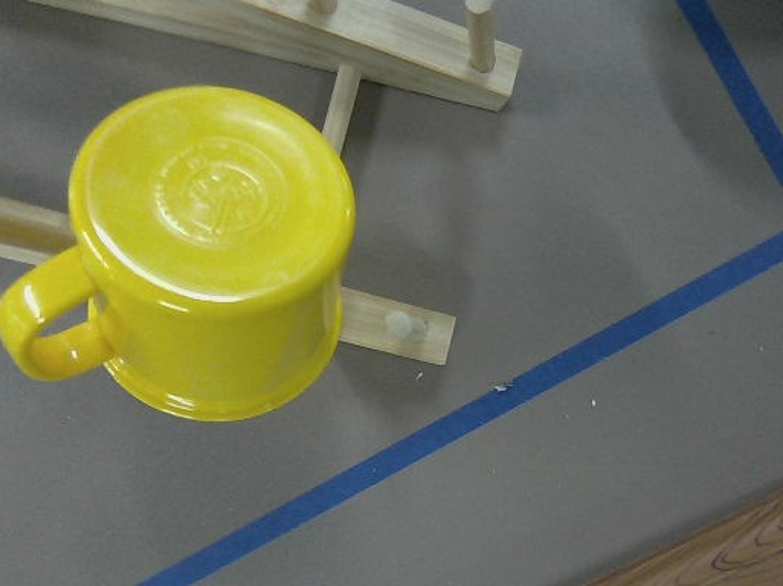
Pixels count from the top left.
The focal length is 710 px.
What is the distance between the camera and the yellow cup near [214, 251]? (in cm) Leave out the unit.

16.5

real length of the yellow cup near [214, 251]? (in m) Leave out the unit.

0.093

